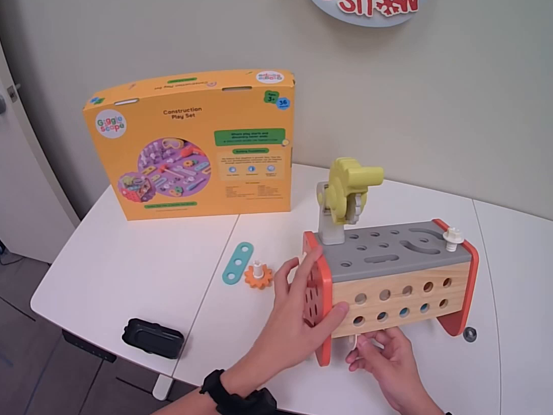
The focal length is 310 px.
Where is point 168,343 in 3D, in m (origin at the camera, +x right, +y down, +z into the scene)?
(-0.185, 0.230, 0.473)

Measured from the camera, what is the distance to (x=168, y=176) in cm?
62.4

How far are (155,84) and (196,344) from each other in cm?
47.1

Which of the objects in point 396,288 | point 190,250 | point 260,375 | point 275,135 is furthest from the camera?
point 190,250

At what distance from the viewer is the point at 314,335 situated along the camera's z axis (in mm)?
355

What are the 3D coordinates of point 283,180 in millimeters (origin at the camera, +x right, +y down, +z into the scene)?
(15, -56, 647)

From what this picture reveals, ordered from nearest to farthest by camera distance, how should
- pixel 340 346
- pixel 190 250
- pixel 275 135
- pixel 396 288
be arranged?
pixel 396 288, pixel 340 346, pixel 275 135, pixel 190 250

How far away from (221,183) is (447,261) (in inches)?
18.04

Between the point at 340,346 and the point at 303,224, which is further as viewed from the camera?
the point at 303,224

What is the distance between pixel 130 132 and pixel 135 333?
375mm

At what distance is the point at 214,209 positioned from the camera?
2.284 ft

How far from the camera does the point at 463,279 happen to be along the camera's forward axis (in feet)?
1.32

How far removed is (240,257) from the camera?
2.043ft

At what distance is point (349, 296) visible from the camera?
1.247ft

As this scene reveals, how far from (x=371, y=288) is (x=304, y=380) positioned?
197 mm

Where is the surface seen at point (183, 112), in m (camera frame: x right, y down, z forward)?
(-0.164, -0.172, 0.525)

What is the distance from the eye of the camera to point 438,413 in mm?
311

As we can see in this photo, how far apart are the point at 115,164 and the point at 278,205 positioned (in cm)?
36.9

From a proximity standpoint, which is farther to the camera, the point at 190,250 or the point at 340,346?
the point at 190,250

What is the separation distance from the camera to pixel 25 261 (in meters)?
1.43

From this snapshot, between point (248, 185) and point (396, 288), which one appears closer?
point (396, 288)

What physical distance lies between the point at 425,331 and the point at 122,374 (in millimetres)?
1156

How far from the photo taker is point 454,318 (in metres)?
0.46
